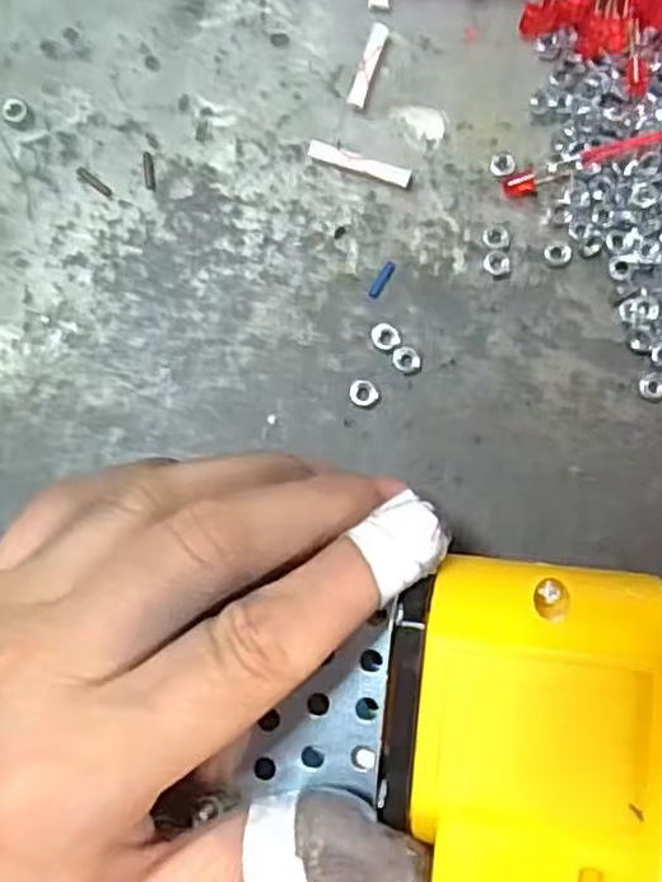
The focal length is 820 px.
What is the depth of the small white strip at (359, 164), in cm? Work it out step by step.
Endpoints: (307, 148), (411, 181)
Actual span ≈ 2.9 cm
Span in the image = √((411 - 307)² + (181 - 148)²) = 109 px
Depth = focal length · actual span / span in the image = 820 · 2.9 / 109 = 21.8 cm
